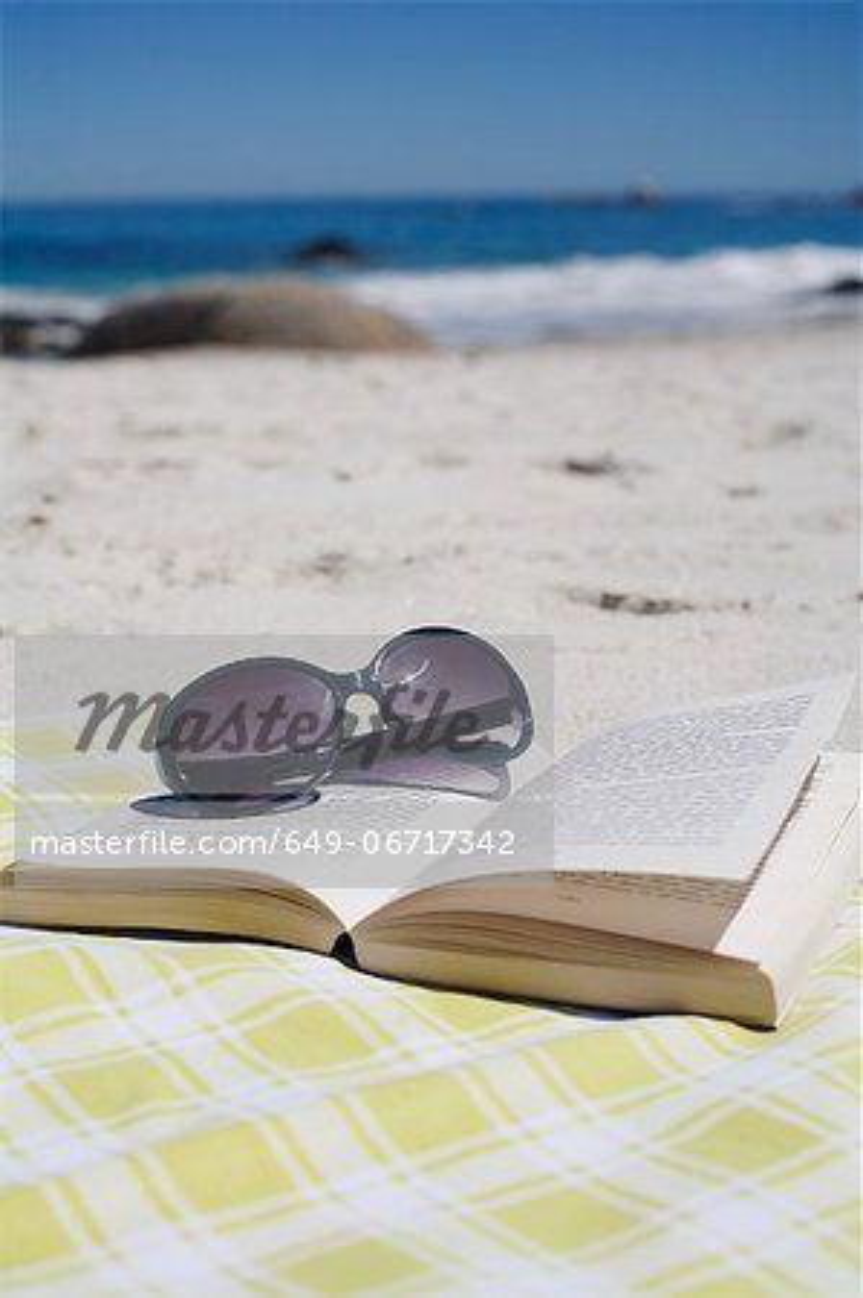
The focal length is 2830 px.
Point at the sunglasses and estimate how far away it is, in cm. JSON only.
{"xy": [342, 728], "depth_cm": 102.3}
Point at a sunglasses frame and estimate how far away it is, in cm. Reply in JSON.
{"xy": [342, 696], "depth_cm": 103.5}
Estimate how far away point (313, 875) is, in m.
0.948
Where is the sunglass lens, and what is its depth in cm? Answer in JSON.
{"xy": [249, 734], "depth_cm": 101.5}
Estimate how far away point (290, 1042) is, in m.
0.896
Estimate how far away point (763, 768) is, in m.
0.960
